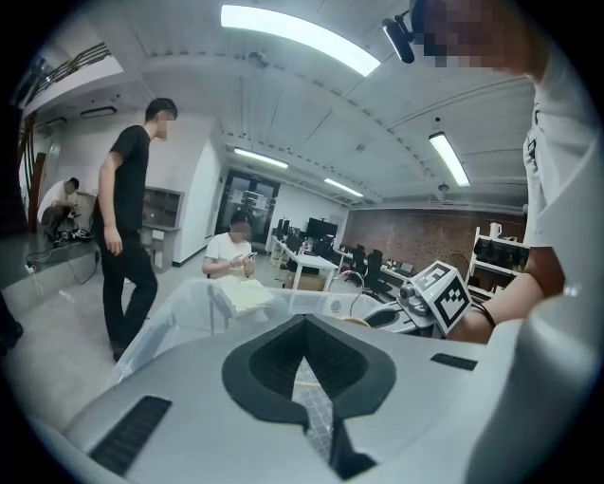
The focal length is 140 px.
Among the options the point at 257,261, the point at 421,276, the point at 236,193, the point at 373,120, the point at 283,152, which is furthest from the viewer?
the point at 236,193

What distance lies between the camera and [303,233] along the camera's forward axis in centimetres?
494.6

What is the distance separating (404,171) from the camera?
242.2cm

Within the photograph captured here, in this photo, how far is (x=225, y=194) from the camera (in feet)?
14.29

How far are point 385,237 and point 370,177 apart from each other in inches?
69.30

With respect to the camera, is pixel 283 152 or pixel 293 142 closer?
pixel 293 142

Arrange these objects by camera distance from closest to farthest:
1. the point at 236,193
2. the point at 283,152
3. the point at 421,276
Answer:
1. the point at 421,276
2. the point at 283,152
3. the point at 236,193

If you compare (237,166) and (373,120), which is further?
(237,166)

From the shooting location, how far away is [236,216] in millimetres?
1052

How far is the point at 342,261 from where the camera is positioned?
4760mm

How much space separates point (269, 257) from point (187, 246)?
249.3 centimetres

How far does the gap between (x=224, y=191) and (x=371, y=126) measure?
4.53 metres

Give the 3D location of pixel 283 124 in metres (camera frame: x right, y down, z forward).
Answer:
(-0.329, -2.062, 2.091)

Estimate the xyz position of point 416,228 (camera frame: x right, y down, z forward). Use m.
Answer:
(2.891, -0.345, 3.050)

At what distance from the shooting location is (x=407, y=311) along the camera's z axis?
0.18 m

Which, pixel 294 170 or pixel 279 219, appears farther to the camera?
pixel 279 219

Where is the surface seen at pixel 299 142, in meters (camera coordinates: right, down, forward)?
(-0.055, -2.021, 2.574)

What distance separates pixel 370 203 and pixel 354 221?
90.7cm

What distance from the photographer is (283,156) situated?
3105 millimetres

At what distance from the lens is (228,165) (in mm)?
3899

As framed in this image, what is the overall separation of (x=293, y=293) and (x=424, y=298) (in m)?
0.32

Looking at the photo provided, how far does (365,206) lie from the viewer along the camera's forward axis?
4.68m

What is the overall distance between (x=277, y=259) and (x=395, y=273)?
9.645ft
